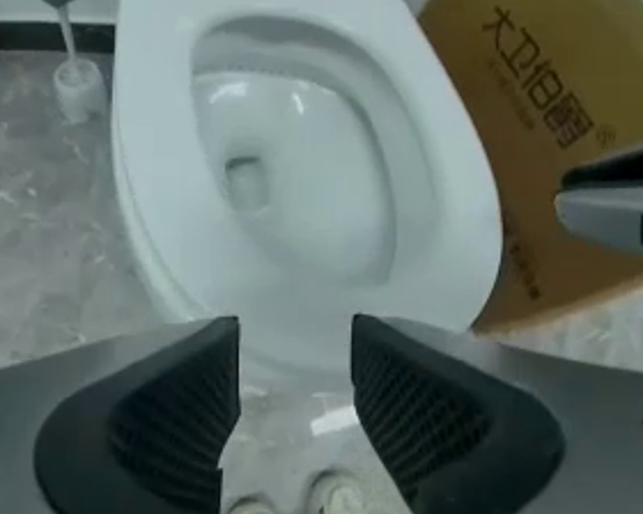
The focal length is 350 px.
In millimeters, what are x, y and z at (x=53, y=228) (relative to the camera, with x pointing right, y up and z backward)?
(-498, 26, -550)

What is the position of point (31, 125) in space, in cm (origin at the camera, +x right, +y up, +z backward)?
(-63.0, 24.6, -56.3)

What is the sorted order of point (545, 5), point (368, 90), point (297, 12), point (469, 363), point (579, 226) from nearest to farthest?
point (469, 363) → point (579, 226) → point (297, 12) → point (368, 90) → point (545, 5)

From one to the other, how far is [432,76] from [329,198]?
21.6 cm

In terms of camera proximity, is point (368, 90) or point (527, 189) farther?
point (527, 189)

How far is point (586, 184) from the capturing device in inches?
7.96

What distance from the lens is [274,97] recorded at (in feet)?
1.592

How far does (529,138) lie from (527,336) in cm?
49.8

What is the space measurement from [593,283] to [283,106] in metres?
0.605

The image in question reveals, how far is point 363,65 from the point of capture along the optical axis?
1.211 ft

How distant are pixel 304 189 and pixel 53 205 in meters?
0.489

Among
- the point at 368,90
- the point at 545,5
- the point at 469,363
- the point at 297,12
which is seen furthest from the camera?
the point at 545,5

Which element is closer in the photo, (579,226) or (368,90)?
(579,226)

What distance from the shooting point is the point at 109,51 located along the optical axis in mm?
654

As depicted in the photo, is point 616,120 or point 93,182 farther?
point 93,182

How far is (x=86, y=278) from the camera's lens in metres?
0.555

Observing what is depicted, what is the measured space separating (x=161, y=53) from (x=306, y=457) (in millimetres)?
656

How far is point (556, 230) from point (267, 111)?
1.853 feet

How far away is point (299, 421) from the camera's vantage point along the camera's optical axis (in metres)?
0.625

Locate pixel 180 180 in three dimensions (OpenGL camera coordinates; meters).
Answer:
(-0.092, 0.047, -0.210)

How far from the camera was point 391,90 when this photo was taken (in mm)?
353

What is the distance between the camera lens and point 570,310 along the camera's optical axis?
59.3cm

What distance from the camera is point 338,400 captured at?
2.176 ft
